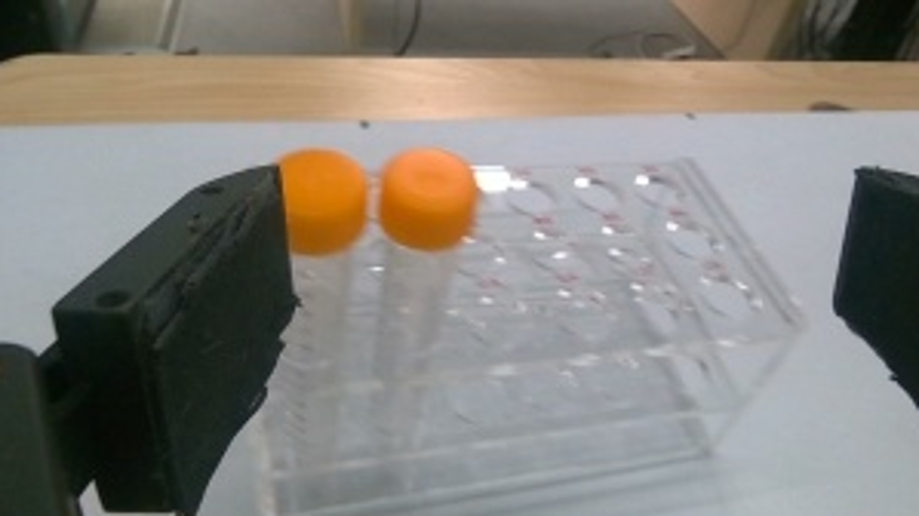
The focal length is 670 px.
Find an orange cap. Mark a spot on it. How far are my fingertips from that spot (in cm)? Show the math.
Where the fingertips would meet: at (550, 234), depth ≈ 11.4 cm
Orange cap: at (428, 182), depth ≈ 13.6 cm
Ahead = object depth − fingertip depth = 13.6 − 11.4 = 2.2 cm
Right of the fingertips ≈ -2.3 cm
Down from the fingertips ≈ -0.9 cm
Distance = √(ahead² + right² + down²) = √(2.2² + (-2.3)² + (-0.9)²) = 3.3 cm
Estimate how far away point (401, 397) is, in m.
0.181
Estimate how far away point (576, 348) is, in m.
0.179
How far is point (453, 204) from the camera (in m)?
0.134
